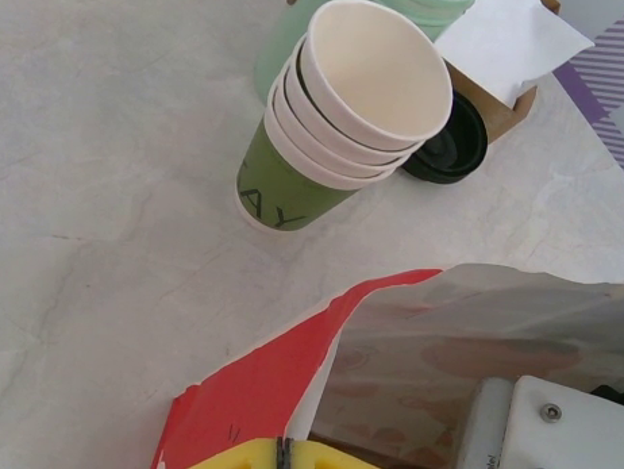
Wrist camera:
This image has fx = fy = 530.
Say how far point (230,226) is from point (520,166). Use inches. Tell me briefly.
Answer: 13.2 in or so.
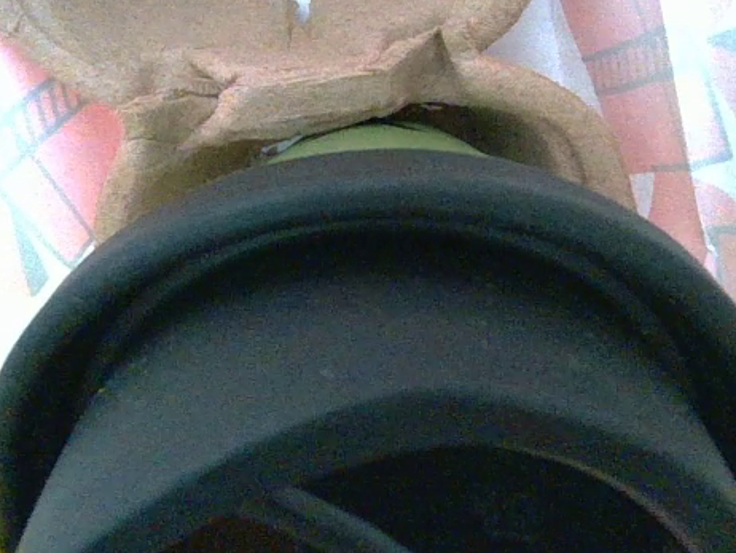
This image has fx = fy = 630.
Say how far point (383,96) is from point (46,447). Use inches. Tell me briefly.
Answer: 2.9 in or so.
